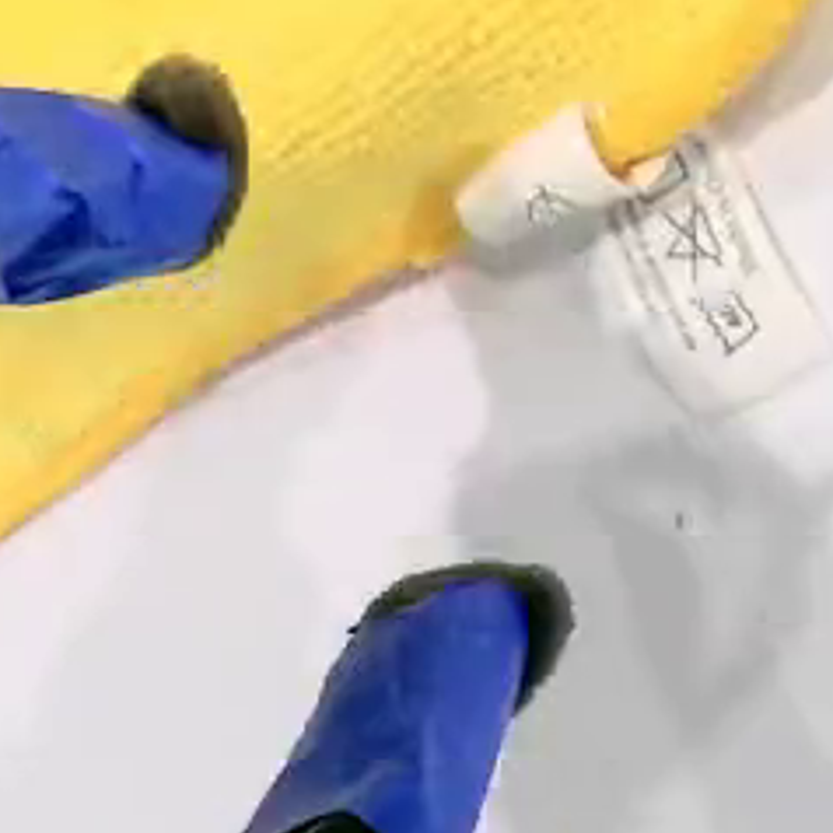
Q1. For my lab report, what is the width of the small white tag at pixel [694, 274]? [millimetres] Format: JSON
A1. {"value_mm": 25}

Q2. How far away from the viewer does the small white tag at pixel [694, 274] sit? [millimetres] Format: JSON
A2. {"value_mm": 221}

